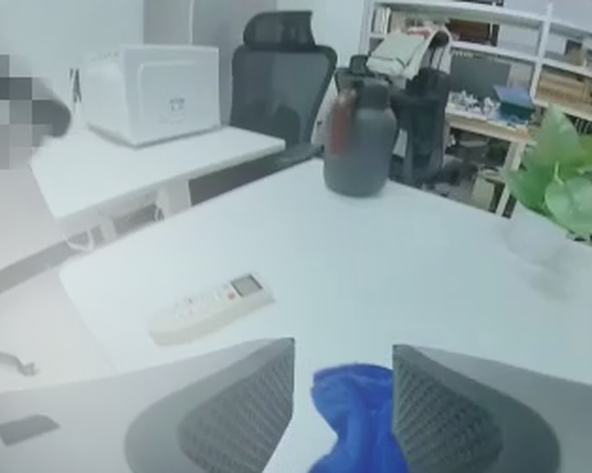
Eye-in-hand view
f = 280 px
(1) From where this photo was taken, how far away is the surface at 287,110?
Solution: roughly 1.14 m
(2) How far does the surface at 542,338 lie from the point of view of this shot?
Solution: roughly 0.25 m
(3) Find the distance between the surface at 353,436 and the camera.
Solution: roughly 0.19 m
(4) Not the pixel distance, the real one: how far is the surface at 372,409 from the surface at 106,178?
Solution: roughly 0.63 m
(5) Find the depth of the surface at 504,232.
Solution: roughly 0.44 m
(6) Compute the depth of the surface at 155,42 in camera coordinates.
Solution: roughly 1.23 m
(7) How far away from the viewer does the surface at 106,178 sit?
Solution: roughly 0.56 m
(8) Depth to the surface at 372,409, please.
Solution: roughly 0.20 m
